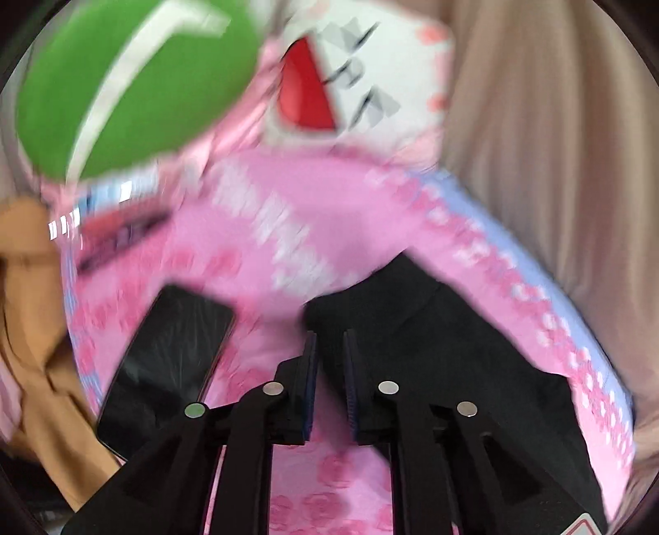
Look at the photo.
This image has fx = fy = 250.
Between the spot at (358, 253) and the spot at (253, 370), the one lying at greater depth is the spot at (358, 253).
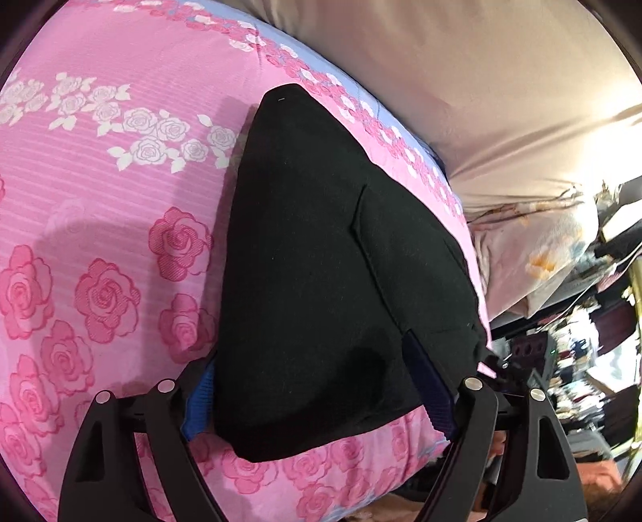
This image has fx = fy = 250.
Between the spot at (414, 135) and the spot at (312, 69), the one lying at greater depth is the spot at (414, 135).
